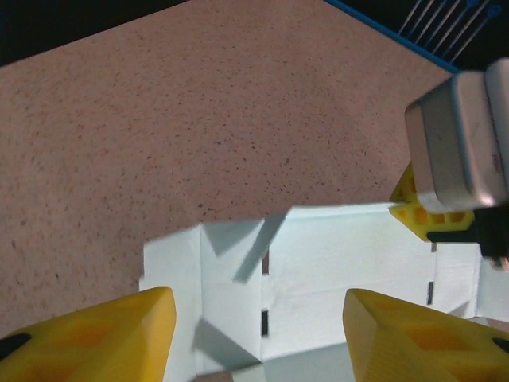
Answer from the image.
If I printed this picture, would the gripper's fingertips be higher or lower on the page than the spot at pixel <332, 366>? higher
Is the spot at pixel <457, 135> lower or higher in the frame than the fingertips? higher
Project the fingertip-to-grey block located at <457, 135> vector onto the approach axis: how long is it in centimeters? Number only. 2.1
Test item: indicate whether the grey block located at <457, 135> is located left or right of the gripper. right
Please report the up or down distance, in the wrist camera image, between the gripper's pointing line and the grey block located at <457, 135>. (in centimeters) 4.6 up
